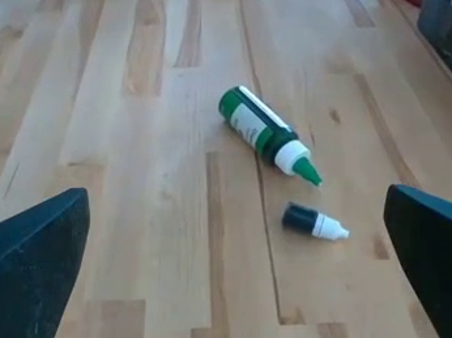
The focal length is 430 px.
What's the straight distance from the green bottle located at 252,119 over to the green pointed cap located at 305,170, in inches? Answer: about 2.5 in
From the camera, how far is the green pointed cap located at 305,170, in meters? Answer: about 0.339 m
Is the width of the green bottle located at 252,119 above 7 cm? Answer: no
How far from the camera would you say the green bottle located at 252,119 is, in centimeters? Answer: about 36.5 cm
